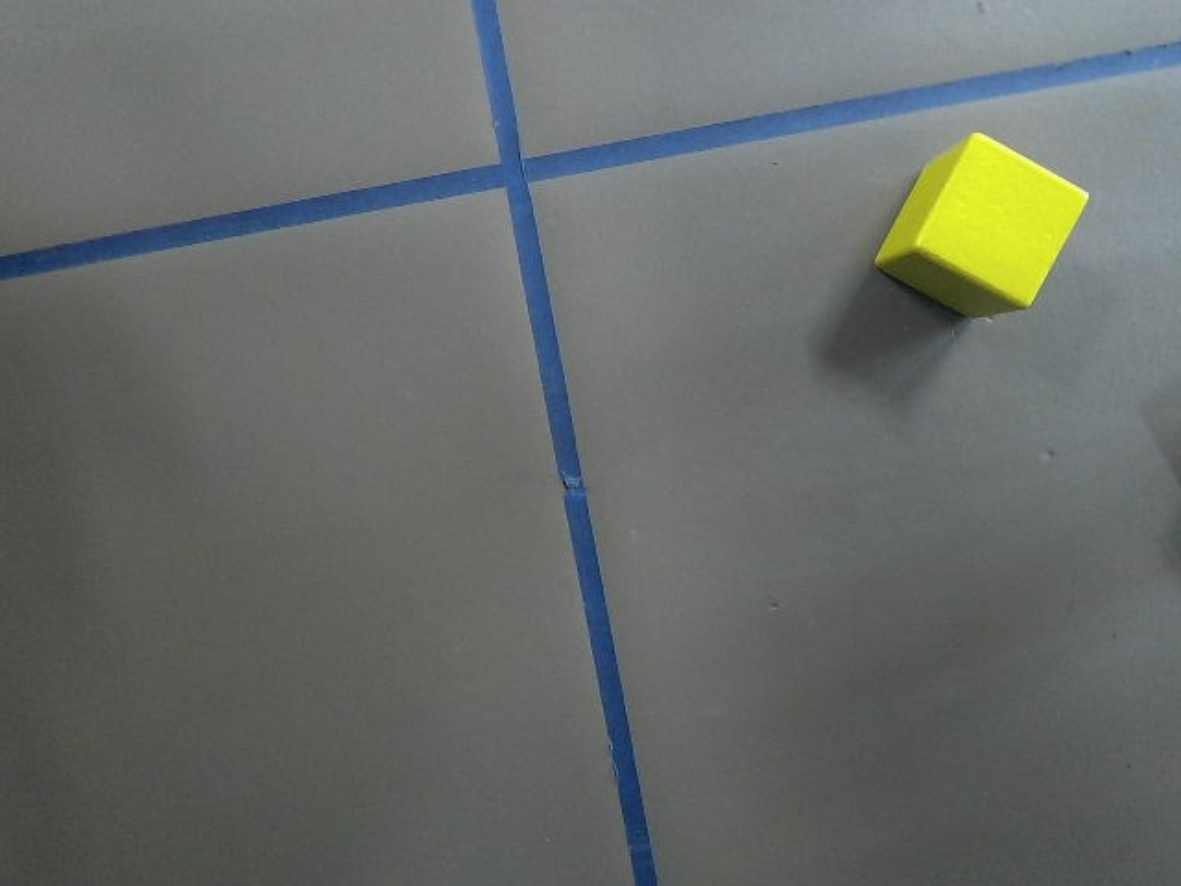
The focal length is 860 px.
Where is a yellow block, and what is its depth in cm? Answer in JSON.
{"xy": [982, 229], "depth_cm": 31.7}
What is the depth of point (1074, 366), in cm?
37.0
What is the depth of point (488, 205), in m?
0.362
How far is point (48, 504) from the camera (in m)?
0.367
